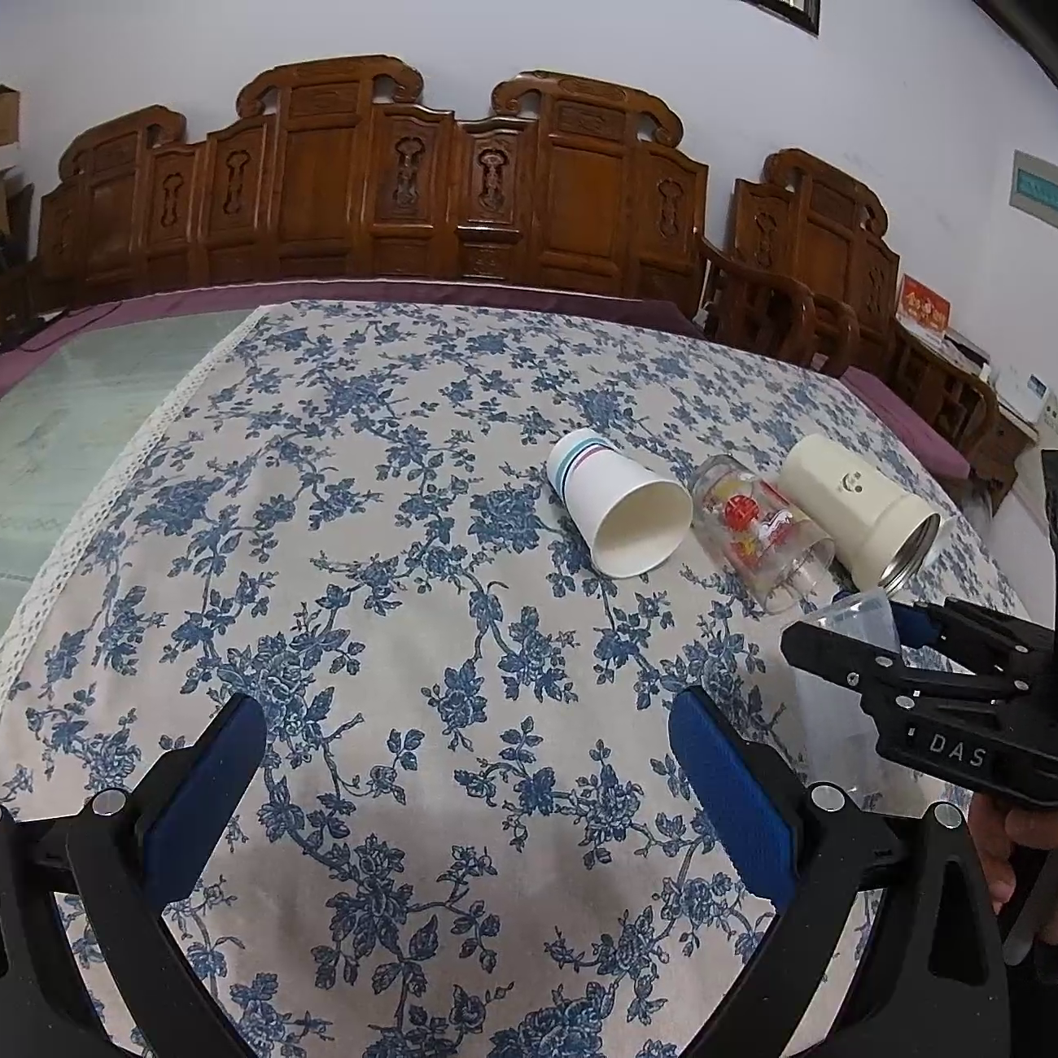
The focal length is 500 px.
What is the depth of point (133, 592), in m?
0.256
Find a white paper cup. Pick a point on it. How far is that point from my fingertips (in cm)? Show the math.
Where the fingertips would meet: pixel (468, 683), depth: about 13.1 cm
White paper cup: pixel (630, 512), depth: about 28.1 cm
Ahead = object depth - fingertip depth = 28.1 - 13.1 = 15.0 cm
Right of the fingertips: about 9.4 cm
Down from the fingertips: about -5.9 cm
Total distance = sqrt(ahead^2 + right^2 + down^2) = sqrt(15.0^2 + 9.4^2 + (-5.9)^2) = 18.7 cm
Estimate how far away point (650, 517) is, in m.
0.288
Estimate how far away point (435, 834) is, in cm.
18.6
